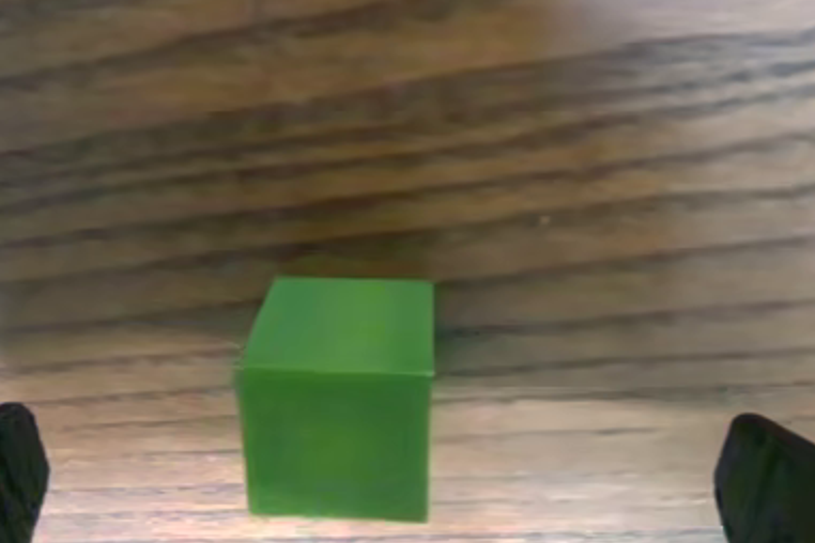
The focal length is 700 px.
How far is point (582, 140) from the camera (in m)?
0.103
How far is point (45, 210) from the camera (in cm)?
11.3
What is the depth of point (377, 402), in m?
0.089
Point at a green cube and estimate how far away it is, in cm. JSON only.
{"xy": [334, 366], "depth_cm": 8.9}
